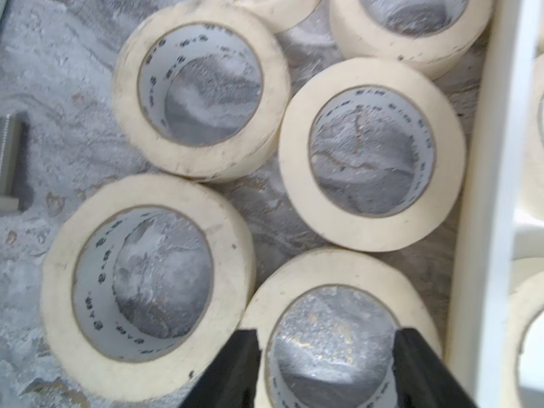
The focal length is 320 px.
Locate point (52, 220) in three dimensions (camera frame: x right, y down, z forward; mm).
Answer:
(-147, 9, 251)

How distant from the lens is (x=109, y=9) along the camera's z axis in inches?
10.31

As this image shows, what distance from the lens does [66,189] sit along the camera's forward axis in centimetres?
25.2

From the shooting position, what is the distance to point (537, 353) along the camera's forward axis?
193 mm

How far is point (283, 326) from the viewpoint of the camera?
0.730 feet

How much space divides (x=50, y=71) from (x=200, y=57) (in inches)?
4.42

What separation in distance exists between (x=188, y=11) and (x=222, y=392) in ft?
0.691

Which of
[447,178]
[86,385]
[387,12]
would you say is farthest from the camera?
[387,12]

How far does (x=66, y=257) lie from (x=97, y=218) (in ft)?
0.084

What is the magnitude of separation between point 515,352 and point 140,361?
0.669 ft

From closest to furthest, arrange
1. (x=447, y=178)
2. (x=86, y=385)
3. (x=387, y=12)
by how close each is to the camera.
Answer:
1. (x=447, y=178)
2. (x=86, y=385)
3. (x=387, y=12)

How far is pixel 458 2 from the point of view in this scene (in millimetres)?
201

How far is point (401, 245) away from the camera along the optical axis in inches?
7.11

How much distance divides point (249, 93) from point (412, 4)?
0.147 metres

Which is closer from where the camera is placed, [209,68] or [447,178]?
[447,178]

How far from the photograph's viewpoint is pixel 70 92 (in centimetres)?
25.9

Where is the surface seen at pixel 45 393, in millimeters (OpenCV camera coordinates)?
(-137, 109, 240)

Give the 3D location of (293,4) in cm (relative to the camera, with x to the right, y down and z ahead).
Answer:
(1.6, -13.3, 21.5)

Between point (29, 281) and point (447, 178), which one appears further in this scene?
point (29, 281)

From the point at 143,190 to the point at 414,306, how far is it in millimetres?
170

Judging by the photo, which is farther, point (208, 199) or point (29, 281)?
point (29, 281)

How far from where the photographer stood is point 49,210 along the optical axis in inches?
9.92

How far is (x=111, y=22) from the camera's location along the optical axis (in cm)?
26.1
